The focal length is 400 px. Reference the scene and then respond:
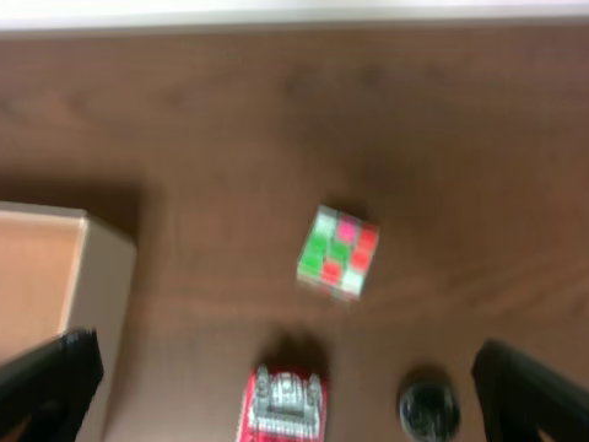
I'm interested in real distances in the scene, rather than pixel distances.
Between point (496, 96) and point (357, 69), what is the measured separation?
0.157 metres

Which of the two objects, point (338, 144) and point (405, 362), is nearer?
point (405, 362)

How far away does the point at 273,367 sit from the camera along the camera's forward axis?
0.364 metres

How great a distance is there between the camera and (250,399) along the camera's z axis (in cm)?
30.9

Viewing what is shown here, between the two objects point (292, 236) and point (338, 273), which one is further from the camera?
point (292, 236)

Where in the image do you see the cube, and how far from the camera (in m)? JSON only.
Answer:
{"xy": [338, 251], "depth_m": 0.338}

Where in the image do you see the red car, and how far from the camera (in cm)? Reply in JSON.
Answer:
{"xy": [287, 405], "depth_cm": 30.3}

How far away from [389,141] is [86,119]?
0.333 m

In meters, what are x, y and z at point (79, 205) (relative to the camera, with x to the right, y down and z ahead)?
(-0.223, -0.016, 0.404)

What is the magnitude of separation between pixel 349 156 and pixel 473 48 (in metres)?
0.203

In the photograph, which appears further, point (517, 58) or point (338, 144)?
point (517, 58)

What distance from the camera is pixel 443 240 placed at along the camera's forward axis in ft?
1.311

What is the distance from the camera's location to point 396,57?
459mm

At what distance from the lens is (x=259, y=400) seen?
0.304 m

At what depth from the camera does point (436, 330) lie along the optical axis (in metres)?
0.375

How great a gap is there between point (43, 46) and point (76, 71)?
0.058 meters

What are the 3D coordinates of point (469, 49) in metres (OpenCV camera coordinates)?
(0.202, -0.198, 0.463)

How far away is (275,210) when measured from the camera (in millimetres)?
406

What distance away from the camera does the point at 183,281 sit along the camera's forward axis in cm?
38.5
